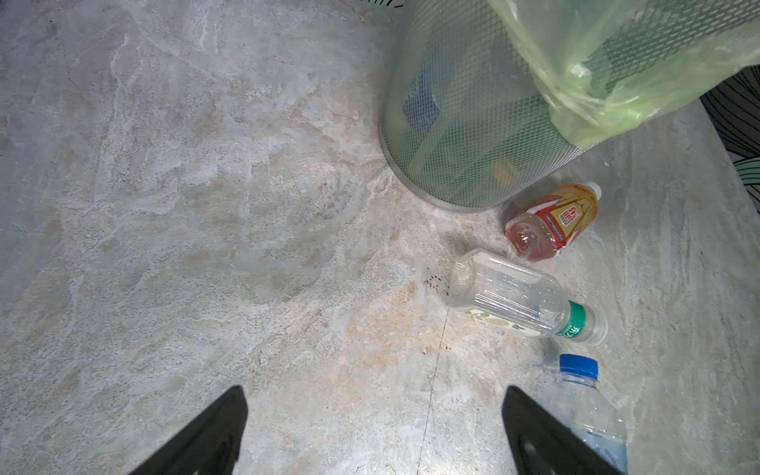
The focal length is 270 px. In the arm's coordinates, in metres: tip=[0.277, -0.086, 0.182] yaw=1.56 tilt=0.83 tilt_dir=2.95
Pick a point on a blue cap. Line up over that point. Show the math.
Blue cap: pixel (576, 365)
Where the gripper would land: (335, 366)
Gap right in the picture ≈ 0.239 m
Gap up in the picture ≈ 0.000 m
Picture right, in the arm's axes = (cos(yaw), sin(yaw)) = (cos(1.56), sin(1.56)) = (0.011, 1.000)
Picture up, in the arm's axes = (-sin(yaw), cos(yaw)) = (-1.000, 0.011)
Move = gap right × picture right + gap up × picture up = 0.239 × (0.011, 1.000) + 0.000 × (-1.000, 0.011) = (0.003, 0.239) m
Goal = tip + move = (0.277, -0.086) + (0.003, 0.239) = (0.280, 0.153) m
Distance to move = √(0.003² + 0.239²) = 0.239 m
Already lined up (within 0.02 m)? 0.239 ≥ 0.02, so no
